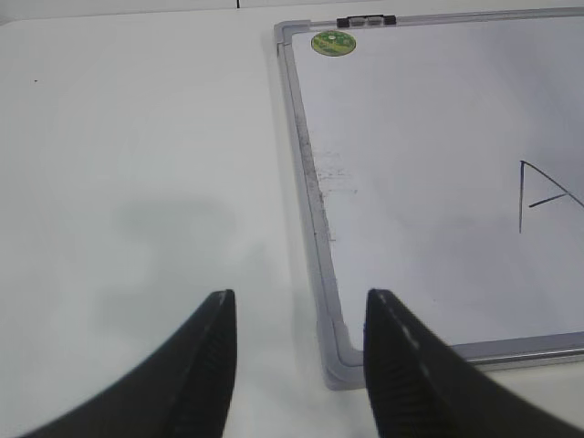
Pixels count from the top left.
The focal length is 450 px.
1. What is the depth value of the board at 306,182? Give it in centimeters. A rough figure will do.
The camera is separated from the board at 306,182 by 40 centimeters.
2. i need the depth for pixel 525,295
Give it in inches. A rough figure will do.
The depth of pixel 525,295 is 13 inches.
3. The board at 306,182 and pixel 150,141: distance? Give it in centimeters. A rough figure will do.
Measured point to point, the board at 306,182 and pixel 150,141 are 17 centimeters apart.
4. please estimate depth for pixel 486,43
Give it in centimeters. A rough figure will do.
In camera coordinates, pixel 486,43 has a depth of 54 centimeters.
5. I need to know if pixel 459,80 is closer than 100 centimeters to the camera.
yes
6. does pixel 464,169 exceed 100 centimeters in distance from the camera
no
